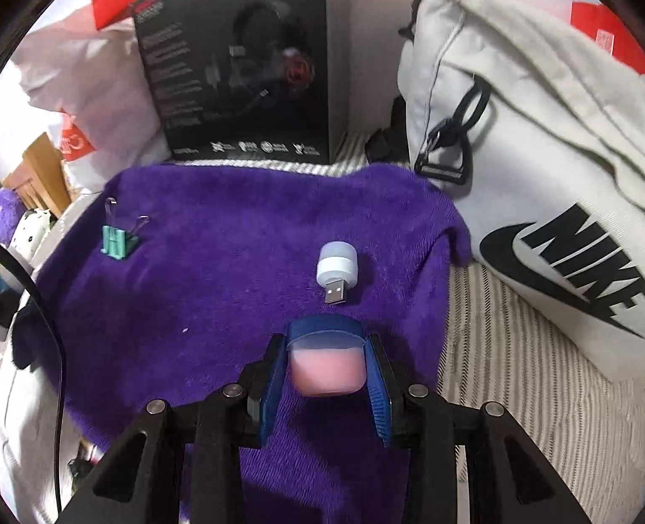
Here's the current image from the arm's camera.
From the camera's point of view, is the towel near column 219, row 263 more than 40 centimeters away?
No
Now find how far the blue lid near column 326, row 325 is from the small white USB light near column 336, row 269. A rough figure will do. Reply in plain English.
Around 4 centimeters, point to point.
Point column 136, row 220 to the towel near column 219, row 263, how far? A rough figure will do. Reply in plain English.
It comes to 13 centimeters.
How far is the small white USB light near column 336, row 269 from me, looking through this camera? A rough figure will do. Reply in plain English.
Around 14 centimeters.
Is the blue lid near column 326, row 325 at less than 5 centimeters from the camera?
No
